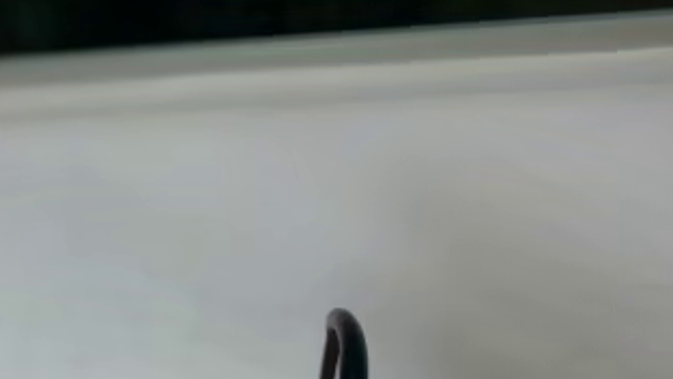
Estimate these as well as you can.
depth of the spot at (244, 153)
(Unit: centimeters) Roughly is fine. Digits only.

51

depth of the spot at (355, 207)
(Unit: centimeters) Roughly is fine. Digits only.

54

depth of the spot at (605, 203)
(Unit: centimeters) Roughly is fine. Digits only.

53

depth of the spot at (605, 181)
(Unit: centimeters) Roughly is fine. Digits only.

52

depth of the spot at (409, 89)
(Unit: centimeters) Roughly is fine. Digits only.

48

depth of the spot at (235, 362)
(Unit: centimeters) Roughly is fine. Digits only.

66

